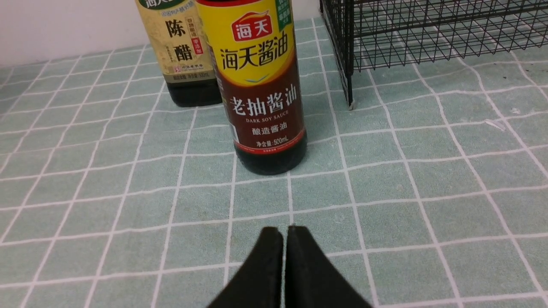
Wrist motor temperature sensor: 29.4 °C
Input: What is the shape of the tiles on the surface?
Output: Square or rectangular
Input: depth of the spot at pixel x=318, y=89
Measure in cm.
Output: 41.7 centimeters
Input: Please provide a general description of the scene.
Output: Two bottles with Chinese labels stand near the back of a grey tiled surface, beside a black wire mesh structure. The dark tips of a gripper extend into view from the bottom edge, and much of the surface in front of the bottles is empty.
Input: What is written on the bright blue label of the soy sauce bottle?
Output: The label of the soy sauce bottle is not blue; it is yellow and red above a dark reddish-brown section.
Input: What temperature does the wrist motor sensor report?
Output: 29.4 °C
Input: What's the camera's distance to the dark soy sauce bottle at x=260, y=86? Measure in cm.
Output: 27.0 centimeters
